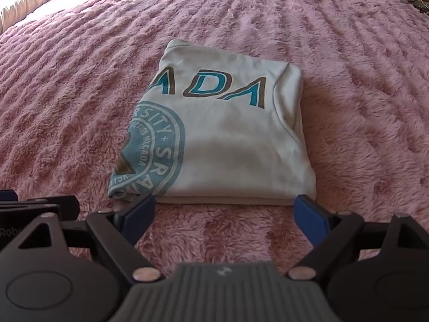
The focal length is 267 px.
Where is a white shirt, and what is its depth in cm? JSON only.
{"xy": [239, 144], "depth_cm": 30.9}
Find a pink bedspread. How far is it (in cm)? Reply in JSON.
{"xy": [387, 67], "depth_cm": 48.3}
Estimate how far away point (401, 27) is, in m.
0.654
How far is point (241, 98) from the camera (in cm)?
37.5
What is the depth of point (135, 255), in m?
0.065
